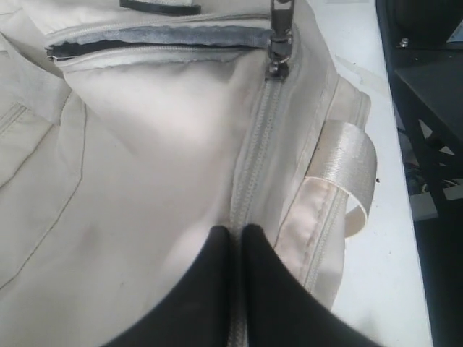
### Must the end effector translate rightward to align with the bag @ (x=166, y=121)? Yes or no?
No.

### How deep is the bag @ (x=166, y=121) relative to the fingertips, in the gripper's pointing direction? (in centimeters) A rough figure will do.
I'd say 10 centimeters.

